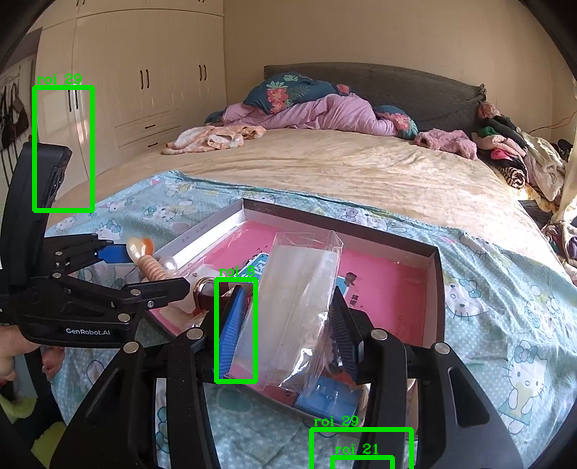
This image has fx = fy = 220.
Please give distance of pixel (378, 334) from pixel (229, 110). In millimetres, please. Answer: The distance is about 1501 mm.
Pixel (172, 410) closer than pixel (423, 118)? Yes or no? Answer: yes
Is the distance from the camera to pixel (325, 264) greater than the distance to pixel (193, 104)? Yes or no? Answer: no
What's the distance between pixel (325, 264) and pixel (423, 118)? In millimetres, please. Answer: I get 1908 mm.
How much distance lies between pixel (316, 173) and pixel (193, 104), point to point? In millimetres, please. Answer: Roughly 2391 mm in a straight line.
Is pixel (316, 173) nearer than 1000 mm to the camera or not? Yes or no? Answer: yes
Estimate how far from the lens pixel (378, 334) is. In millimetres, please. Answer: That's 73 mm.
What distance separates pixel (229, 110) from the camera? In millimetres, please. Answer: It's roughly 1236 mm from the lens.
